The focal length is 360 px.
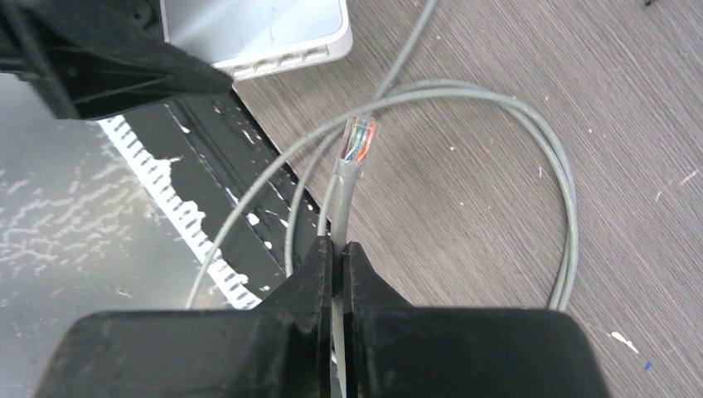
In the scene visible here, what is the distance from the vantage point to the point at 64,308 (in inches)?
15.31

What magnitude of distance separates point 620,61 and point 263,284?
14.41 inches

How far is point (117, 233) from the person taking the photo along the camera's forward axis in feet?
1.21

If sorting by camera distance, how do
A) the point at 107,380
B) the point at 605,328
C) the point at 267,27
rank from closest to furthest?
the point at 107,380 → the point at 267,27 → the point at 605,328

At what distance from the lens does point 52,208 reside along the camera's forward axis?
37.6cm

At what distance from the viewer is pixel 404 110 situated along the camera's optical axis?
0.32 metres

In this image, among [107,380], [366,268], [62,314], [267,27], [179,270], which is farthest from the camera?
[62,314]

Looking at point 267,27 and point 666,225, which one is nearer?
point 267,27

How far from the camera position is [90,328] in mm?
33

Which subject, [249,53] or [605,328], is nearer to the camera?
[249,53]

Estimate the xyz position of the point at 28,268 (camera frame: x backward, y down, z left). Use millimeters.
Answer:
(-389, 71, 349)

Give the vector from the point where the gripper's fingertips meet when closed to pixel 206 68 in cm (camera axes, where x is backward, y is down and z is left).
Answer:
(-3.5, -8.8, 7.0)

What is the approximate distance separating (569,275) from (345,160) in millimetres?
276

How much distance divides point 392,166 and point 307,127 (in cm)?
8.6

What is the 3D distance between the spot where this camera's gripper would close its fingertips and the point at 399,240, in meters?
0.19

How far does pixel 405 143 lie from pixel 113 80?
22.2cm

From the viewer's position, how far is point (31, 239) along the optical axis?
1.260 feet

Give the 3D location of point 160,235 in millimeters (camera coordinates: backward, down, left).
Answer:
(-362, 32, 189)

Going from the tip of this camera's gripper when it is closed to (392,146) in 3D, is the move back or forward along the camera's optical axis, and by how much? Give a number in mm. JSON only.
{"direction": "forward", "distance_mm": 171}

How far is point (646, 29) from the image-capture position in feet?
0.92

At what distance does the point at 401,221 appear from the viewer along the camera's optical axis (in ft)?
1.07

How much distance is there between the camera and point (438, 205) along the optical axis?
0.32 meters

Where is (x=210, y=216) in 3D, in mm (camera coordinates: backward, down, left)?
(-351, 13, 134)

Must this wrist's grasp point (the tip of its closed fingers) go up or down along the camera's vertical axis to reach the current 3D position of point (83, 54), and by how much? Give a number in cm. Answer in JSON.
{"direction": "up", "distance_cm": 8.1}

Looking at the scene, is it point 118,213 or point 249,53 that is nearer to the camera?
point 249,53

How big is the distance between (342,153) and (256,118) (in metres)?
0.23

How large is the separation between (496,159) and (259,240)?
0.756 ft
